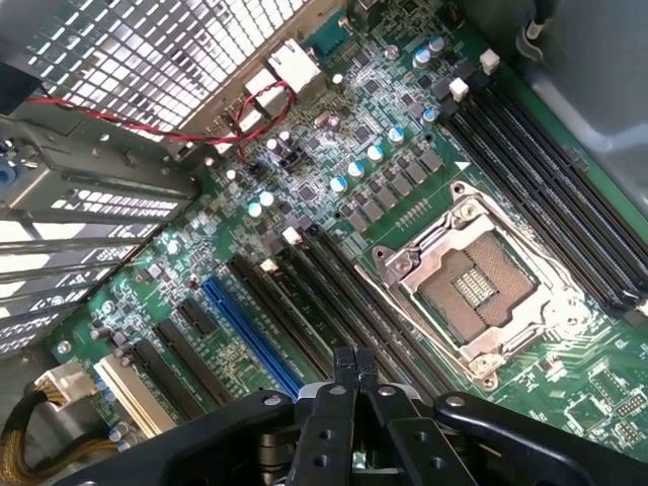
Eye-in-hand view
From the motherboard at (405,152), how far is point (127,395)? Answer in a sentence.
In the real scene, the motherboard at (405,152) and point (127,395) are separated by 21.5 centimetres, point to point.
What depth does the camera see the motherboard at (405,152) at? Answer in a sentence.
The range from the camera to the motherboard at (405,152) is 22.2 centimetres.
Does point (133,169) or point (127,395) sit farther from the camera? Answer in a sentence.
As for point (133,169) and point (127,395), the farther away is point (127,395).
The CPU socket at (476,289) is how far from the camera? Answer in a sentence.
Relative to the camera, the CPU socket at (476,289) sits at a depth of 21.9 centimetres.
